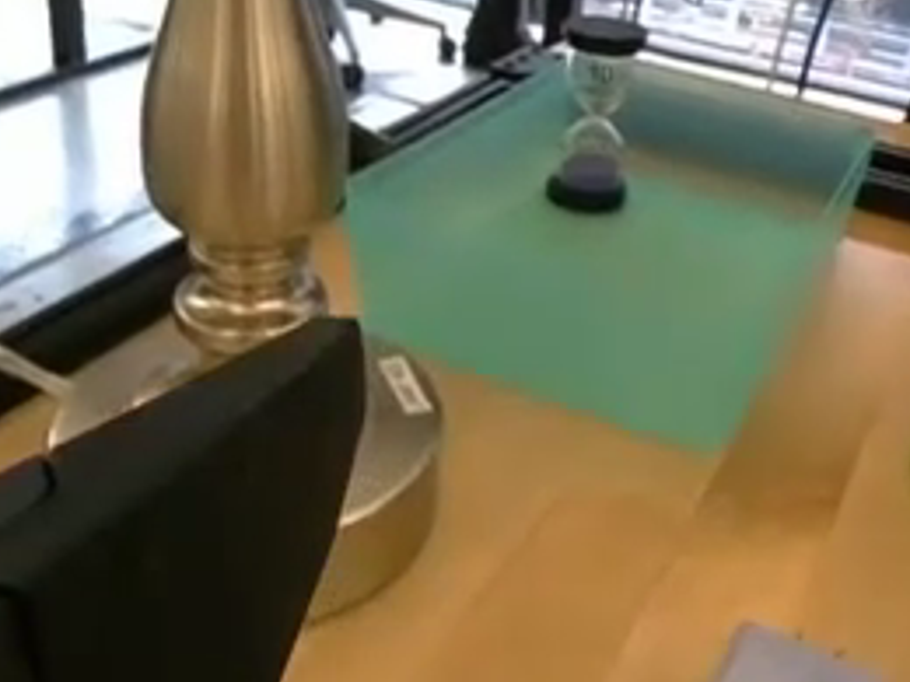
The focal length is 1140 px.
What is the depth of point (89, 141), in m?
2.602
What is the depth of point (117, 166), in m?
2.511
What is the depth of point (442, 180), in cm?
57.6
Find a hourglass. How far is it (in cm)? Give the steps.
Location: (603, 40)
Opposite edges: (584, 212), (607, 18)
Span in pixels = sqrt((607 - 584)^2 + (212 - 18)^2) = 195 px
True span: about 10.8 cm
Distance from the camera = focal length * true span / span in pixels = 1140 * 10.8 / 195 = 63.1 cm
